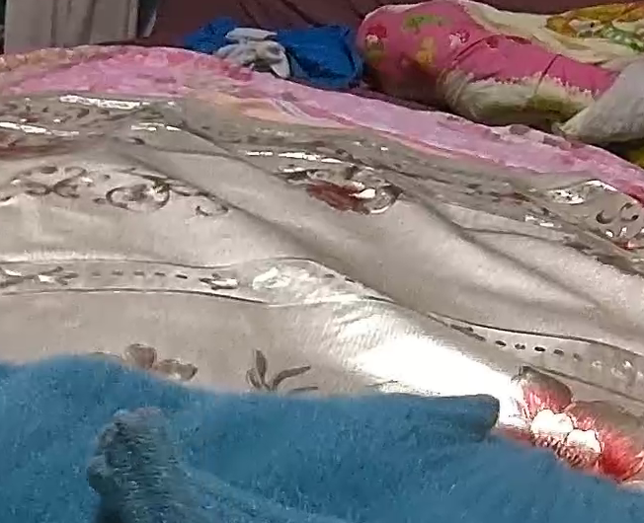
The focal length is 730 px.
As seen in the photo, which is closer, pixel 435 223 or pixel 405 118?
pixel 435 223

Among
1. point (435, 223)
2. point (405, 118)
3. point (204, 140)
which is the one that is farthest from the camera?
point (405, 118)

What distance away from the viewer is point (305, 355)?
313 millimetres

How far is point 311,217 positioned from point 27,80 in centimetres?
58.9

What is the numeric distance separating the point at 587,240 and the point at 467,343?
9.48 inches

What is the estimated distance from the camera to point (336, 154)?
634mm

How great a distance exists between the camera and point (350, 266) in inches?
16.19

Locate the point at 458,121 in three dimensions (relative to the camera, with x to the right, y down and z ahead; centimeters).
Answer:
(19.6, -20.3, 102.7)

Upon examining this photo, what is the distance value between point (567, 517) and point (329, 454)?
0.279 feet

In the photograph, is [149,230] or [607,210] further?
[607,210]

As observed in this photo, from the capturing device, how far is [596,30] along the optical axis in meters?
1.643

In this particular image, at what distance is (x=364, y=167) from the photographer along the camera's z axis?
57.0 centimetres

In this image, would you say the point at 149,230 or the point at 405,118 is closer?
the point at 149,230

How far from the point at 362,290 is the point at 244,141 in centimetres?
31.7

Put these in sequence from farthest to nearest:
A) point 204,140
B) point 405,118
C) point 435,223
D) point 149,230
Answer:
point 405,118 > point 204,140 > point 435,223 > point 149,230

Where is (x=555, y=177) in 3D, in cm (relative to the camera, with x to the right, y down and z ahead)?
(22.1, -8.6, 67.1)

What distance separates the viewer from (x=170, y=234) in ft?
1.288

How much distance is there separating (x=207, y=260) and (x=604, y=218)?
0.373m

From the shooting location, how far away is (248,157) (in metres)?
0.574

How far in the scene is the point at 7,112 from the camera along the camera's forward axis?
69.9 cm

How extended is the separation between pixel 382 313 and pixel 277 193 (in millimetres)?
170

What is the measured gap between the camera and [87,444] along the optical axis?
0.649ft

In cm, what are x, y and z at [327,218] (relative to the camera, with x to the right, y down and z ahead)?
(0.4, -2.8, 47.2)
